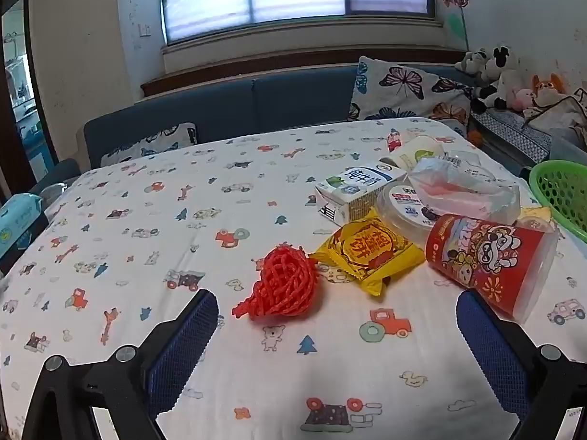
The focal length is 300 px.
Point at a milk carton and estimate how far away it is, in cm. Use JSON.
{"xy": [347, 195], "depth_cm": 33.3}
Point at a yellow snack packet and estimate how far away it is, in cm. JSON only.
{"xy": [365, 249], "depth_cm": 26.7}
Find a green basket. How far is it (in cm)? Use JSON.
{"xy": [584, 199], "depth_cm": 45.7}
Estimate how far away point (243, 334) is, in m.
0.236
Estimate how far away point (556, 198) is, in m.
0.490
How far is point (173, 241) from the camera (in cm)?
35.1
